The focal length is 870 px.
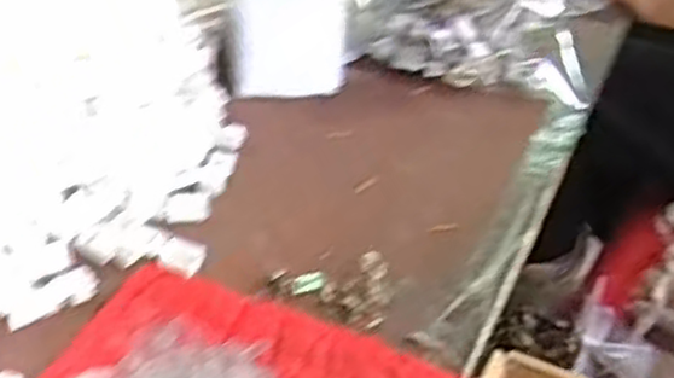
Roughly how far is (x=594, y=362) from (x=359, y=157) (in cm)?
61.0

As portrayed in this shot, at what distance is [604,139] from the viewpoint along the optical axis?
123.2 centimetres

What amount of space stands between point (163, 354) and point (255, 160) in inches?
8.93

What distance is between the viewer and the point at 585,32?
1.041m

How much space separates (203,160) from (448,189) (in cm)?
19.7

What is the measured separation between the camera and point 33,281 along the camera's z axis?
21.97 inches

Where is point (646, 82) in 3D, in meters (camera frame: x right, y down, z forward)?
(0.378, -0.130, 1.098)

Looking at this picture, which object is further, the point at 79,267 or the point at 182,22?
the point at 182,22

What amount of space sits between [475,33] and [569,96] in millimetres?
106

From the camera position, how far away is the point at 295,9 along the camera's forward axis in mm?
757

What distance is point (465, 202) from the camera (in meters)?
0.695

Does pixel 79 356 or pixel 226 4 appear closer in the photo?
pixel 79 356

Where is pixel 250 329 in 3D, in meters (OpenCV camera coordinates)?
(-0.055, 0.089, 0.552)

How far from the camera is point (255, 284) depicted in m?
0.591

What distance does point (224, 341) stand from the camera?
54.2 cm

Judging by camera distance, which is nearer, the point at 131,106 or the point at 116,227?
the point at 116,227

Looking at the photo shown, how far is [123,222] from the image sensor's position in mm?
613

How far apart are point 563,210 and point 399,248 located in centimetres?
75.9

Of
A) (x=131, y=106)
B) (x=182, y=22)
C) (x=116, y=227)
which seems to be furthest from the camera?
(x=182, y=22)

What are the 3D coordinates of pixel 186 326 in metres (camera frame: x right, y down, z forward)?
(-0.095, 0.087, 0.544)

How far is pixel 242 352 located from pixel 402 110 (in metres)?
0.345

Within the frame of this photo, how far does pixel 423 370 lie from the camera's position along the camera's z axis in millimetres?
543

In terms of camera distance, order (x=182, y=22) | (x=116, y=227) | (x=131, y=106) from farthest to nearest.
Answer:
(x=182, y=22) > (x=131, y=106) > (x=116, y=227)
